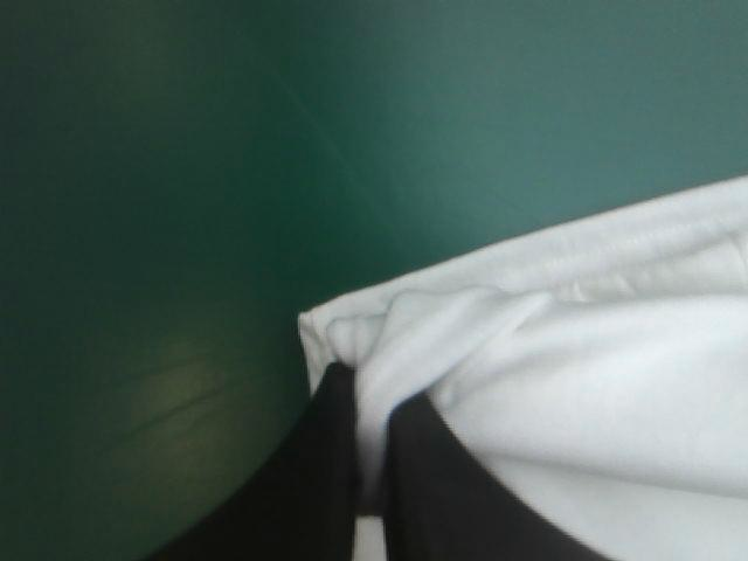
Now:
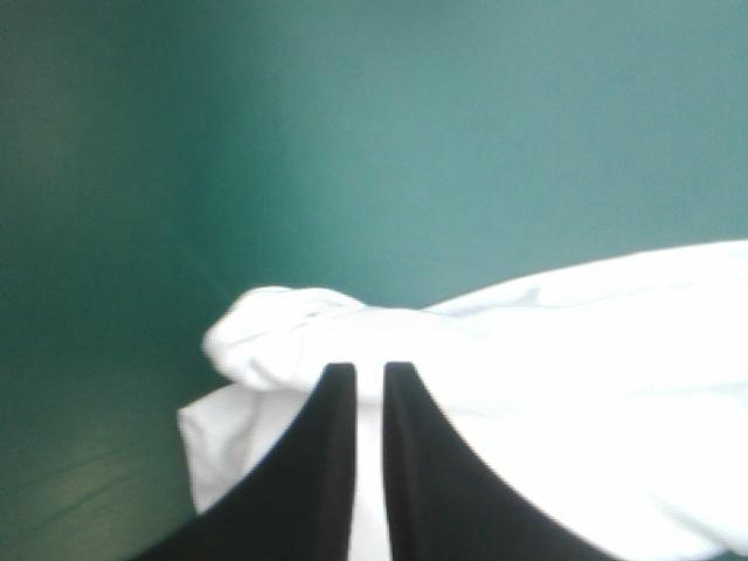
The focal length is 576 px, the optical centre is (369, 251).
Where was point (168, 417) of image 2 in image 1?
[289, 323]
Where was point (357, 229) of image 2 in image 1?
[541, 108]
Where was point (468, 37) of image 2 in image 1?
out of view
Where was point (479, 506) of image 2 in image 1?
on the gripper
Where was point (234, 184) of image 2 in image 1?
[384, 41]
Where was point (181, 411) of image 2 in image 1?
[302, 317]
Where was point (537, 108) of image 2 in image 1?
out of view
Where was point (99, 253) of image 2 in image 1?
[218, 119]
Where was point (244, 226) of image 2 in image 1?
[393, 96]
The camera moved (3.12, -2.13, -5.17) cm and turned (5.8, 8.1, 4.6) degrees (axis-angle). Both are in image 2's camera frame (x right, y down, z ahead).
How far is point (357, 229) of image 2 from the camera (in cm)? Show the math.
In image 1: (541, 108)
Lens distortion: small
Corrected for the turn = (541, 108) rotated by (-5.8, -8.1, -4.6) degrees = (444, 162)
Shift in x = 444 - 357 = 87 px
Pixels from centre = 444 - 369 = 75 px
Depth = (focal length · move right - pixels from centre · move ahead) / shift = (576 · 3.12 - 75 · (-5.17)) / 87 = (1797.12 - (-387.75)) / 87 = 2184.87 / 87 = 25.1 cm
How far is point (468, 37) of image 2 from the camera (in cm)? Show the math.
In image 1: out of view, so can't triangulate
Depth ≈ 26.1 cm
